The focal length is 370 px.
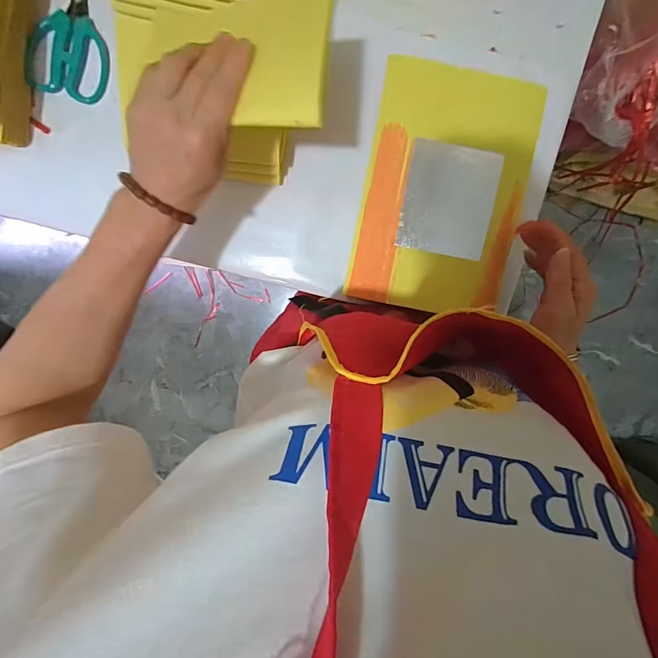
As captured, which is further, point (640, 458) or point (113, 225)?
point (640, 458)

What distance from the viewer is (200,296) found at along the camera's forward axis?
4.398ft

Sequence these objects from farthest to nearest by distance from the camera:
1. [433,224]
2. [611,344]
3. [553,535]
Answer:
[611,344]
[433,224]
[553,535]

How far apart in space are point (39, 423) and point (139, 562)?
17.7cm

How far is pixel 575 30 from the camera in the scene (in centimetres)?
38.4

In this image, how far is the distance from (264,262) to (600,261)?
139.3 centimetres

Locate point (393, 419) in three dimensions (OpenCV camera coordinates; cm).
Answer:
(3.2, 4.4, 18.2)

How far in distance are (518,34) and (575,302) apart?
307 millimetres

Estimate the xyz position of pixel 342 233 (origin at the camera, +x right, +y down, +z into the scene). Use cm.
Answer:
(1.6, -11.2, 43.0)

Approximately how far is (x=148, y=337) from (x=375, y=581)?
55.91 inches

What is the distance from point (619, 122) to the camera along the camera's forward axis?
47.7cm

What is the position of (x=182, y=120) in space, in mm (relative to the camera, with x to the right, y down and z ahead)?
(-98, -140, 248)

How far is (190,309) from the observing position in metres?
1.358

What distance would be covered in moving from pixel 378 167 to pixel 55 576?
1.189 ft

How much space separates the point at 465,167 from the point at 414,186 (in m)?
0.052

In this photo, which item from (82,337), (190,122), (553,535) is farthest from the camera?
(82,337)

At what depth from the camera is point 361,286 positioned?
37.8cm

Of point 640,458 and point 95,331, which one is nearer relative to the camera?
point 95,331

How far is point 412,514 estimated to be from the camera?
0.526 feet

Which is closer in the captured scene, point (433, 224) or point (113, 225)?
point (113, 225)

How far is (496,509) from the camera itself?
6.46 inches

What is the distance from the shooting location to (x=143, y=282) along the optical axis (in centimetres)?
29.9

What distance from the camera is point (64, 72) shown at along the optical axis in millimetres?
408
